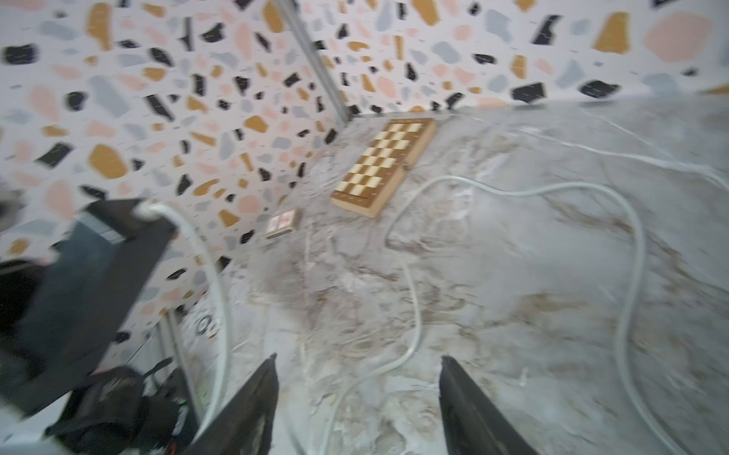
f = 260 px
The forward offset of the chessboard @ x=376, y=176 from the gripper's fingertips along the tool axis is 43 centimeters.
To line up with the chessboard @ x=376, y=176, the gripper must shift right.
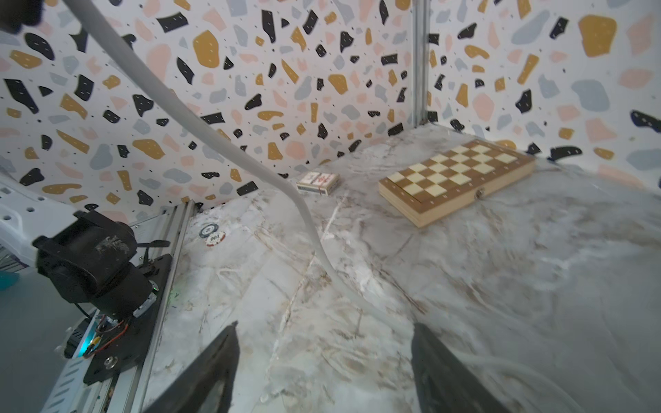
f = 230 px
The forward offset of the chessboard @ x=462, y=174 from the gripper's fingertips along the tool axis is 32 centimeters.
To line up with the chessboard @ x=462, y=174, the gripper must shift right.
